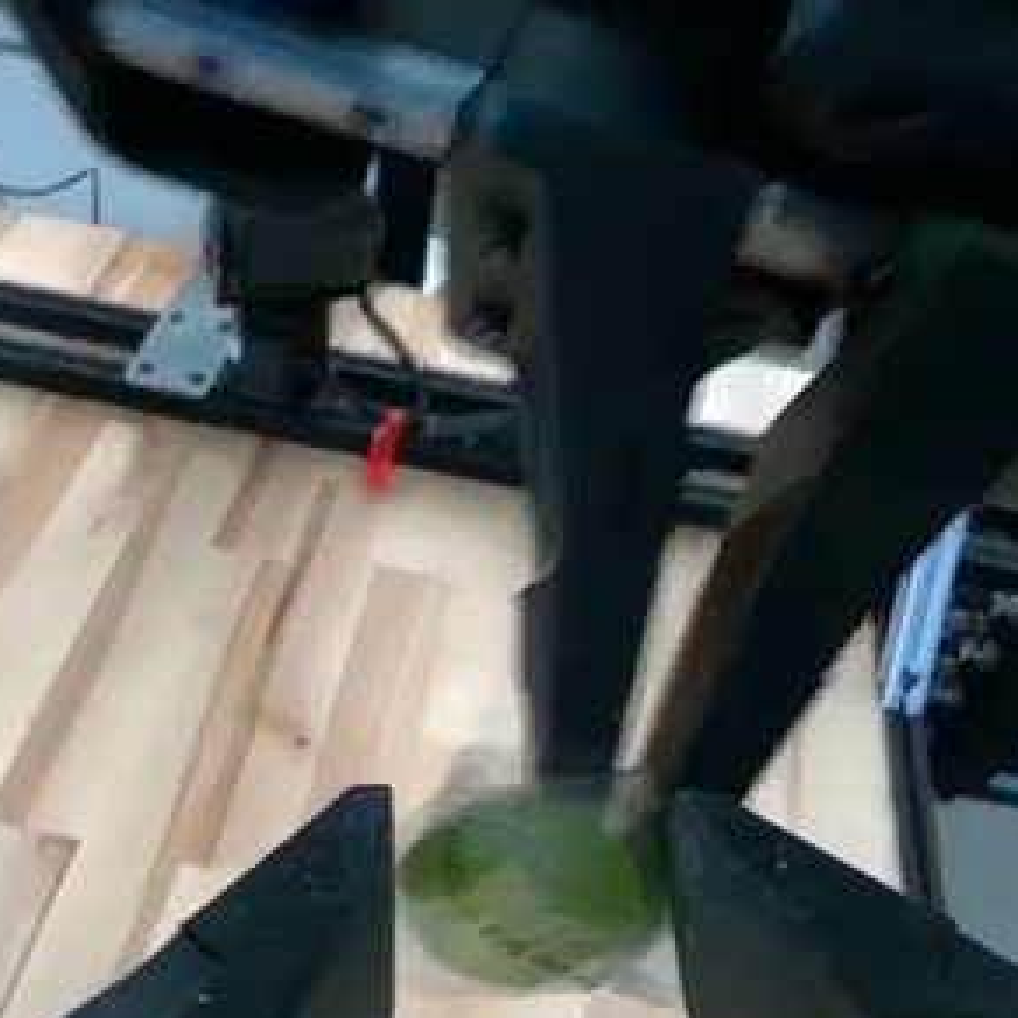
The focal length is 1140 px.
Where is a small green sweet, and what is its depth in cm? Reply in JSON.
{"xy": [529, 890], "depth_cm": 10.8}
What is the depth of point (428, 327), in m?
0.740
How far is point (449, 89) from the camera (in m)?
0.128
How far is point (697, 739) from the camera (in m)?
0.115
